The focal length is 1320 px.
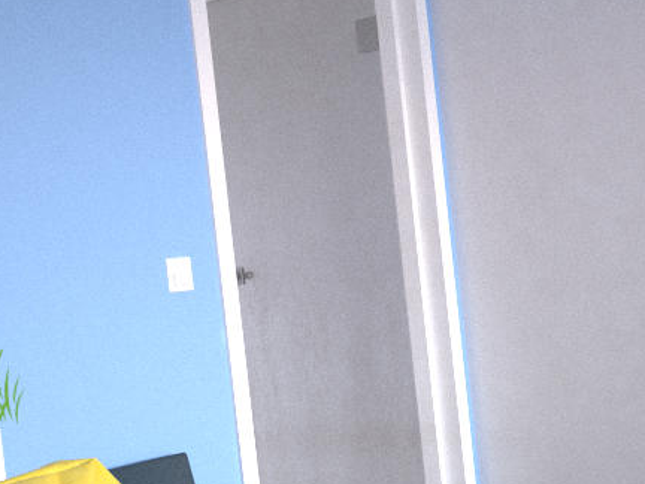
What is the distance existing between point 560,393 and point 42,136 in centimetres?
178

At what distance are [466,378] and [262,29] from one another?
132 centimetres

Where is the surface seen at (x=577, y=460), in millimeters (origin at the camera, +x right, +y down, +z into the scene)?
(751, 645, 3863)

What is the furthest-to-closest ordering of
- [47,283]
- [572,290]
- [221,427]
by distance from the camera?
[572,290] > [221,427] > [47,283]

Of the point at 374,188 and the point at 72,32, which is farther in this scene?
the point at 374,188

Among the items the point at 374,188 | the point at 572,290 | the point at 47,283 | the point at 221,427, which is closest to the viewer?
the point at 47,283

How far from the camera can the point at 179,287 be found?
10.4 feet

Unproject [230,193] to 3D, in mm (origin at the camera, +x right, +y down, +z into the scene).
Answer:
(-309, -161, 4478)

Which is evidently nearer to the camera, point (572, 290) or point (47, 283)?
point (47, 283)

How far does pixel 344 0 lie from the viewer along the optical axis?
419 centimetres

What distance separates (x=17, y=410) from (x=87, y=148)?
2.03 ft

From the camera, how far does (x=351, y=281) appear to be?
166 inches

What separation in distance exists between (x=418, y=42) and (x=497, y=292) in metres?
0.79

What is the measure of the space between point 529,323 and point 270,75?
3.89 ft

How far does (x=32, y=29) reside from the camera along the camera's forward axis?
2.91 meters

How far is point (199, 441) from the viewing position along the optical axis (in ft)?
10.4

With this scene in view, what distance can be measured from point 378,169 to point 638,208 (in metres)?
0.83

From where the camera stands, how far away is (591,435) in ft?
12.6

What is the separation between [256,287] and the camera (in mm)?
4430

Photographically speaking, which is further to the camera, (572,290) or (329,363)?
(329,363)

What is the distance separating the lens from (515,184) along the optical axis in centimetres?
397

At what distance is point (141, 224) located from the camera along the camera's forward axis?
3.09m

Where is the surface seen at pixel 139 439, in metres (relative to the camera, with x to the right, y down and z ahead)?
(-0.42, 0.45, 3.01)
